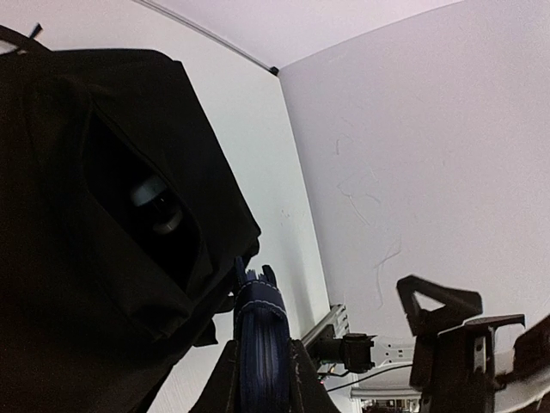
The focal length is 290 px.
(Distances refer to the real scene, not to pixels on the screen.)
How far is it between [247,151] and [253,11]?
0.333 metres

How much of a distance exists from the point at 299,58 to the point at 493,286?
854mm

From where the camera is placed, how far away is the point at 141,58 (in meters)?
0.257

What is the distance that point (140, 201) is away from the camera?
232 millimetres

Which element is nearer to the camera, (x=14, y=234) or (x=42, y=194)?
(x=14, y=234)

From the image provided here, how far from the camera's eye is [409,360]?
0.475 meters

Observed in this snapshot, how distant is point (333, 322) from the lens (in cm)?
74.3

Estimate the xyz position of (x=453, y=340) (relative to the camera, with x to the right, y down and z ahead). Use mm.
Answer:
(154, 115, 190)

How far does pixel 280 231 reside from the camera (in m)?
0.649

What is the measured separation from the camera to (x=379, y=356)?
20.32 inches

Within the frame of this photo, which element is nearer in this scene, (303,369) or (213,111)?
(303,369)

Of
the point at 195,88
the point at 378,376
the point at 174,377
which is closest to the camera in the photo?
the point at 174,377

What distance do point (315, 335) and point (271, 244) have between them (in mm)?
260

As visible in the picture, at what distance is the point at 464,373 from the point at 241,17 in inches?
29.05

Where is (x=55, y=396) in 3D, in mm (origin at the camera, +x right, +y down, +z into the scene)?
(-136, 125, 124)

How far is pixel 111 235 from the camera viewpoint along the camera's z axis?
17.0 cm

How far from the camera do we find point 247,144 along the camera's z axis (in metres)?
0.615

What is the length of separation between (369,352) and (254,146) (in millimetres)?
508

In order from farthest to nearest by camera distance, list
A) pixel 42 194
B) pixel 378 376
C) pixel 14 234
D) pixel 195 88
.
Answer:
pixel 378 376 > pixel 195 88 > pixel 42 194 > pixel 14 234

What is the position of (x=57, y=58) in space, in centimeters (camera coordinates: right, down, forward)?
(-17.1, -11.6, 17.6)

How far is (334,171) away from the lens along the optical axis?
2.629ft

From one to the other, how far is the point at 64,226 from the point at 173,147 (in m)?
0.112
